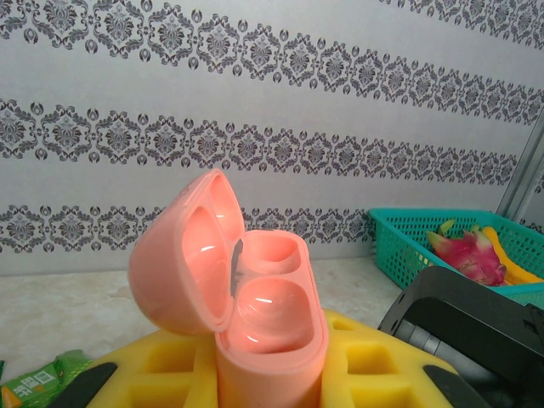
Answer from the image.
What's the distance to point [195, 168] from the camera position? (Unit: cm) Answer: ~49.2 centimeters.
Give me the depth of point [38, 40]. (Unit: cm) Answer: ~37.2 centimeters.
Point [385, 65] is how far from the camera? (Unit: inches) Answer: ~20.9 inches.
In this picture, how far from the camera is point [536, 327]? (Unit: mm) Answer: ~147 millimeters.
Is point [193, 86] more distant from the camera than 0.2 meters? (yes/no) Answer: Yes.
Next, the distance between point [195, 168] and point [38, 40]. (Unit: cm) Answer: ~23.3 centimeters.
